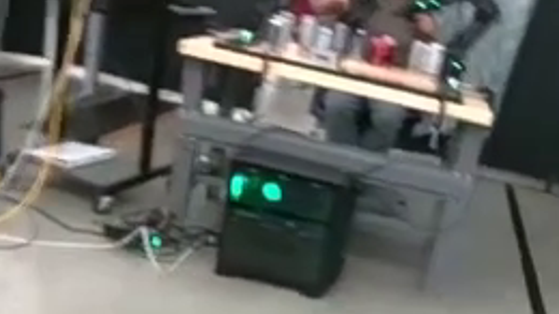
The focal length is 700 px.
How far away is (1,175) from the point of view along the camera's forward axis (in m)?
3.238

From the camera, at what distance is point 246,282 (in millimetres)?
2757

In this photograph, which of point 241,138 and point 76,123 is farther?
point 76,123

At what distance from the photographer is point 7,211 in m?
3.001

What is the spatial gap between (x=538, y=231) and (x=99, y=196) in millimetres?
2311

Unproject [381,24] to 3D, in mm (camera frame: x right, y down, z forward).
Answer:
(372, -468, 2532)

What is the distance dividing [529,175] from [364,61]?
1470 mm

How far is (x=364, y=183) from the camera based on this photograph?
2.840 m

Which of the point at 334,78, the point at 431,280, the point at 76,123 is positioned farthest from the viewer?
the point at 76,123

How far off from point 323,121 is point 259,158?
28.4 cm

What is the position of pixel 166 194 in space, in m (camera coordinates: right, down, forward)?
(-0.517, 0.186, 3.388)

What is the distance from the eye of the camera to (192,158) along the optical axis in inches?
125.70

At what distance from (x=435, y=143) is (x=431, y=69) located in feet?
0.943

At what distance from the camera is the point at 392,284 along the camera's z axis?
2853 mm

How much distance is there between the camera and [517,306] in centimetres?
284.4

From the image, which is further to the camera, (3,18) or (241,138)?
(3,18)

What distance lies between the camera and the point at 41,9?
424.8 cm

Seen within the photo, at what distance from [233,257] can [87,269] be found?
542 mm

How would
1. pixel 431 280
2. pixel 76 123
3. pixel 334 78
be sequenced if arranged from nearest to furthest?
pixel 334 78 → pixel 431 280 → pixel 76 123

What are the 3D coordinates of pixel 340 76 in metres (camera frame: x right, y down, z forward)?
(0.209, -0.261, 2.335)

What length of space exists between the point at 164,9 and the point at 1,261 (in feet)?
4.107

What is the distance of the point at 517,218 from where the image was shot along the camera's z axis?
4.013m

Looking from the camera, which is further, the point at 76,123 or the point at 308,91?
the point at 76,123
